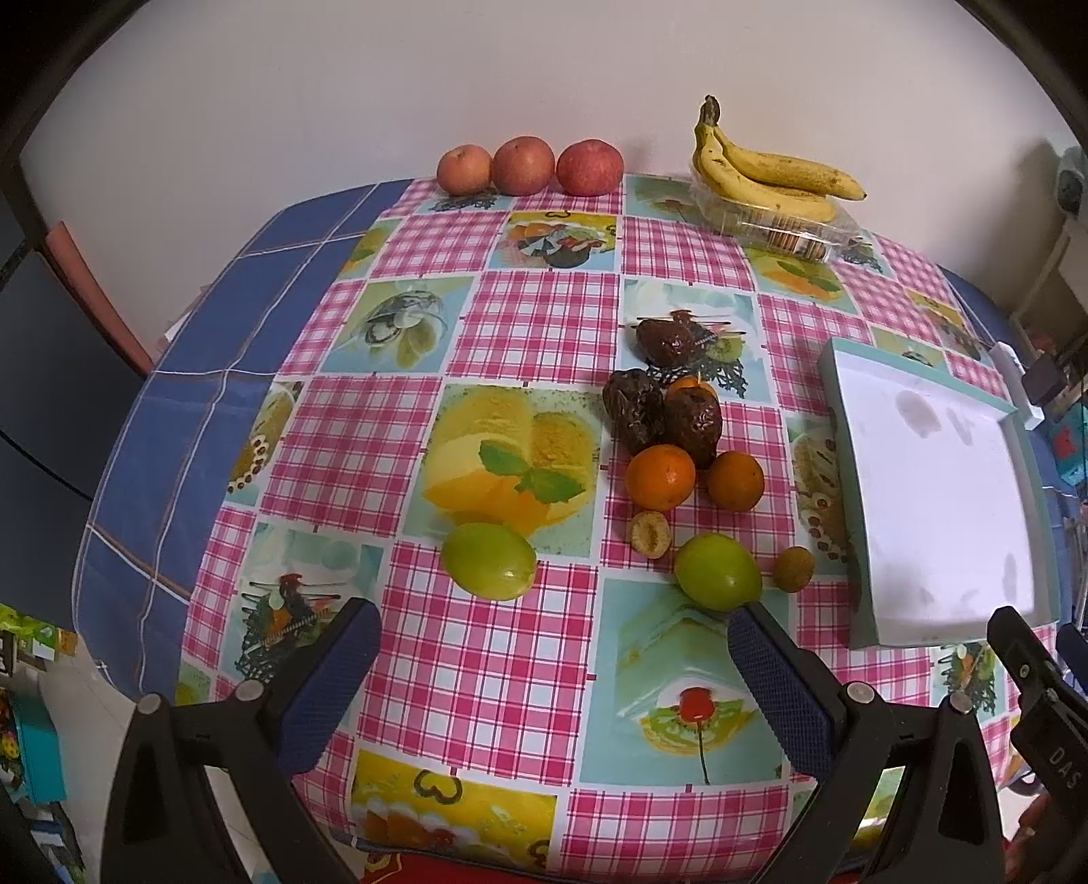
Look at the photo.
Prompt: Can I get the width of the green fruit at [489, 559]? I need it in millimeters.
Response: About 49 mm.

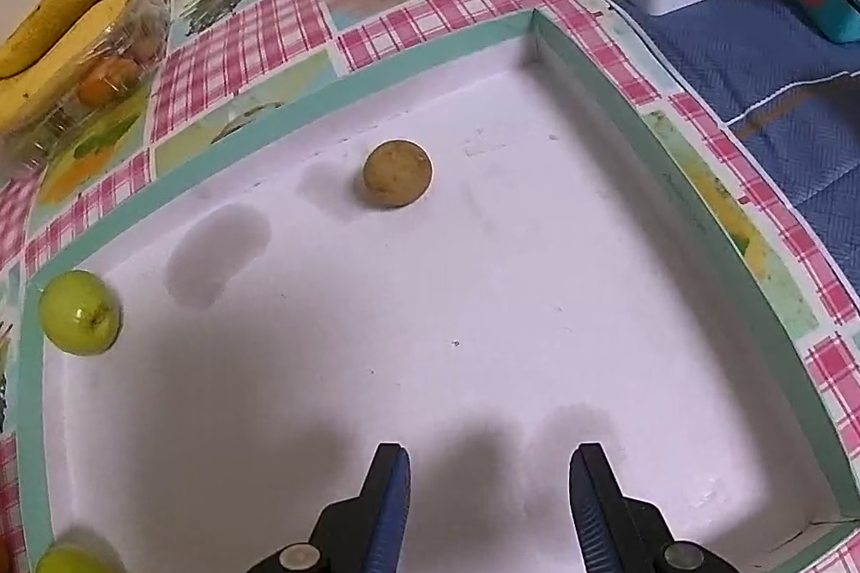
Prompt: Can I get the width of the small brownish-yellow fruit at [398, 169]? I need it in millimeters.
Response: About 26 mm.

